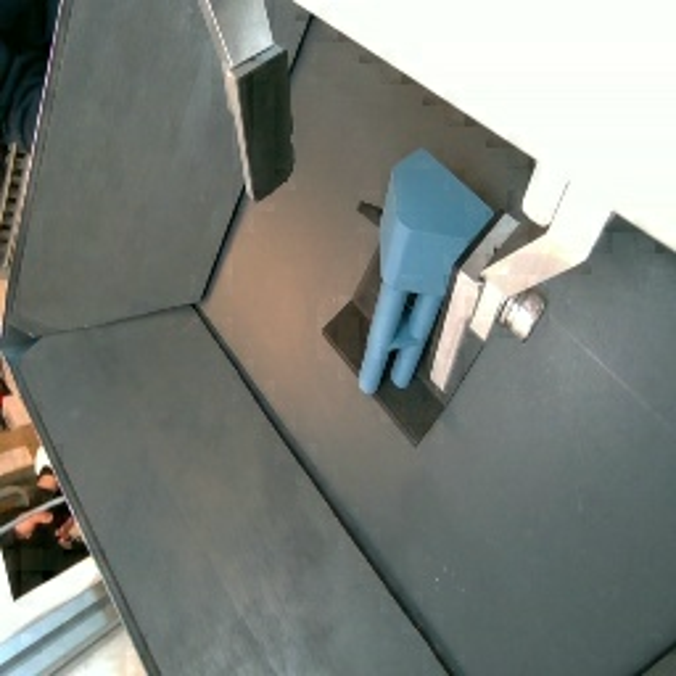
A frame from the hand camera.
The z-distance from the camera to the spot at (x=341, y=426) is 43.7 centimeters.
A straight line from the spot at (x=307, y=96) to the spot at (x=410, y=157) would be 19.7 centimeters long.
The spot at (x=199, y=603) has a depth from the camera of 40.7 centimeters.
The spot at (x=410, y=157) has a depth from the camera of 27.8 centimeters.
The depth at the spot at (x=48, y=275) is 49.5 centimeters.
The spot at (x=297, y=334) lies at roughly 45.8 centimeters from the camera.
Along the camera's viewing axis, the spot at (x=85, y=143) is 44.3 centimeters out.
The spot at (x=307, y=96) is at a depth of 43.0 centimeters.
